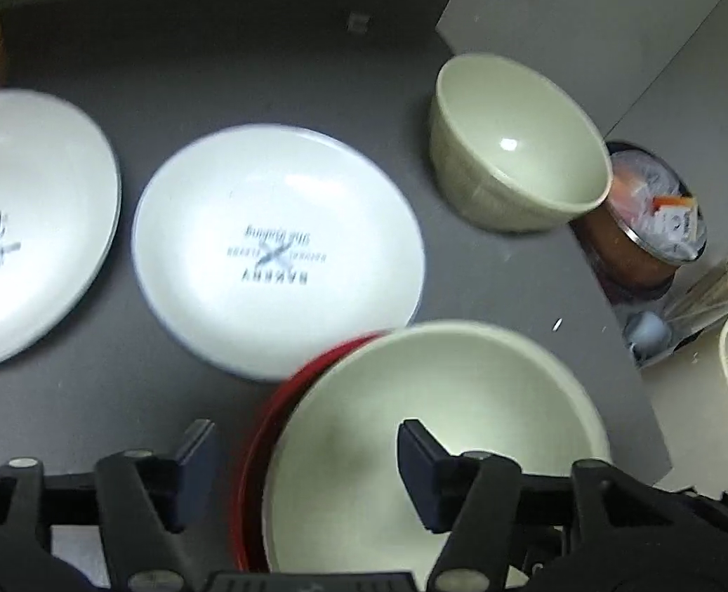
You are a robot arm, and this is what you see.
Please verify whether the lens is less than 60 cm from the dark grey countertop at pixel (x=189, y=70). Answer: yes
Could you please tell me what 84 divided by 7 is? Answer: 12
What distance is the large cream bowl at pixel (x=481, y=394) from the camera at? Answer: 21.9 cm
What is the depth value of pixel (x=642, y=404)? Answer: 37.1 cm
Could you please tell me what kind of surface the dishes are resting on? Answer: A dark grey flat surface
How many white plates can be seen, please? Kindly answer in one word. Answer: Two
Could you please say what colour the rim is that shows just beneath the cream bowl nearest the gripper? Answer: Red
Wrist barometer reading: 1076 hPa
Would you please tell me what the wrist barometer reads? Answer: 1076 hPa
